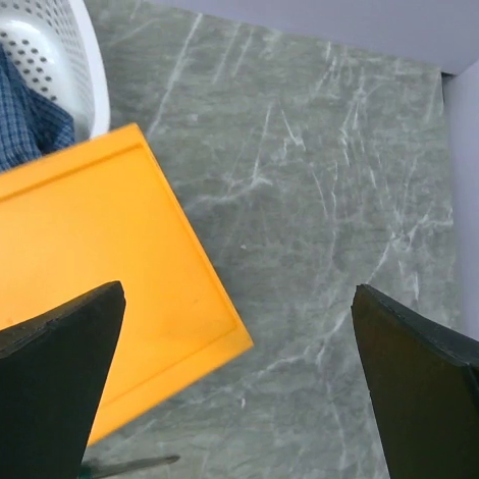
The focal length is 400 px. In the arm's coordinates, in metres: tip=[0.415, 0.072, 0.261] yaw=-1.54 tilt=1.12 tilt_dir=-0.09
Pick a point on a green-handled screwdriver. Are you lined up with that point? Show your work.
Green-handled screwdriver: at (91, 473)
Where the gripper would land if lowered vertically: (202, 309)
Offset right in the picture ≈ -0.076 m
Offset up in the picture ≈ -0.133 m
Picture right, in the arm's axes = (cos(yaw), sin(yaw)) = (cos(-1.54), sin(-1.54)) = (0.031, -1.000)
Picture up, in the arm's axes = (-sin(yaw), cos(yaw)) = (1.000, 0.031)
Move = offset right * picture right + offset up * picture up = -0.076 * (0.031, -1.000) + (-0.133) * (1.000, 0.031) = (-0.135, 0.072) m
Goal = tip + move = (0.415, 0.072) + (-0.135, 0.072) = (0.280, 0.144) m
Length of the move = sqrt((-0.135)^2 + 0.072^2) = 0.153 m
Lined up (within 0.02 m)? 0.153 >= 0.02, so no
